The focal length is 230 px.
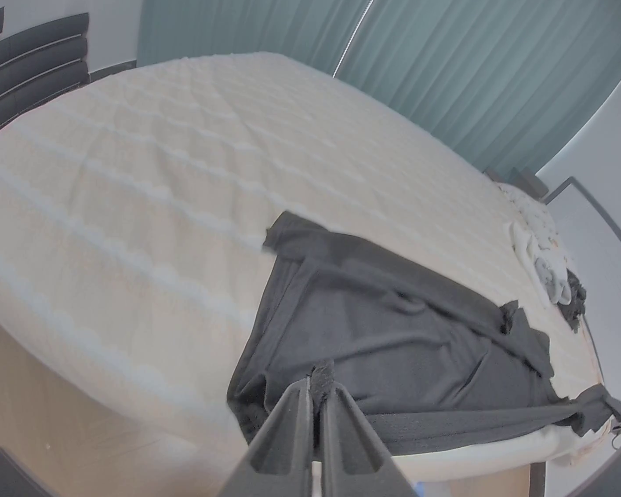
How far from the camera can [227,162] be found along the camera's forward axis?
0.295 metres

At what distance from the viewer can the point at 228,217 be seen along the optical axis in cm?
23.8

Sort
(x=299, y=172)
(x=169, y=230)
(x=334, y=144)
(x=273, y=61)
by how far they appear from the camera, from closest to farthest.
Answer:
(x=169, y=230), (x=299, y=172), (x=334, y=144), (x=273, y=61)

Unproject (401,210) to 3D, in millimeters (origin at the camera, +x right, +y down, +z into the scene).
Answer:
(166, -72, 400)

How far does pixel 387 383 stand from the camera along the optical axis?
0.177 metres

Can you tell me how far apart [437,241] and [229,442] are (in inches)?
16.65

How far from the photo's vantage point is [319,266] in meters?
0.224

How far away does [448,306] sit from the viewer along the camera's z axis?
0.259 metres

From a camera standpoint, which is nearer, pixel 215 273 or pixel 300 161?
pixel 215 273

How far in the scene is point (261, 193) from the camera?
281 millimetres

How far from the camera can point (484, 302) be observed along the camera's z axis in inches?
12.18

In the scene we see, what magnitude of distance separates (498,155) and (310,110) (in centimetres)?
174.2

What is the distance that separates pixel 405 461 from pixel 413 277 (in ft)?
0.667

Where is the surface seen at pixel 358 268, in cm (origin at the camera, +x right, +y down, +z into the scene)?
(5.2, 2.1, 24.2)

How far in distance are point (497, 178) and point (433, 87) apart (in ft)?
2.716

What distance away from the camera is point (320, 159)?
0.395 meters

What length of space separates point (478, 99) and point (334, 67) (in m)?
0.991

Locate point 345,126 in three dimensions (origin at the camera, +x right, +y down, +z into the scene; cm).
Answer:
(9.0, -32.3, 56.4)

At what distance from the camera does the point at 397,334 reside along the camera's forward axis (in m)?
0.211

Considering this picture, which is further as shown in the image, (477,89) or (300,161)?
(477,89)

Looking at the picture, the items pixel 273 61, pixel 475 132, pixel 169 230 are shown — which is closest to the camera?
pixel 169 230

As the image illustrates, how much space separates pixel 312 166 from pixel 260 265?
0.222 m
